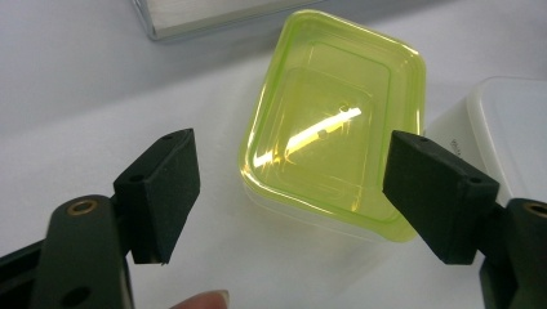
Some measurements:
Is it the case that the point at x=258, y=242 lies farther from the camera than the point at x=376, y=116?
No.
Estimate the camera's range to the point at x=103, y=171.
0.183 m.
What's the distance to the point at x=310, y=276 from the camera position?
0.181 m.
What depth does the camera see the point at x=484, y=204 at?
0.072 m.
Depth of the point at x=413, y=165 from the viewer?
0.090 m.
Depth reading at the point at x=159, y=92?
0.214 m.
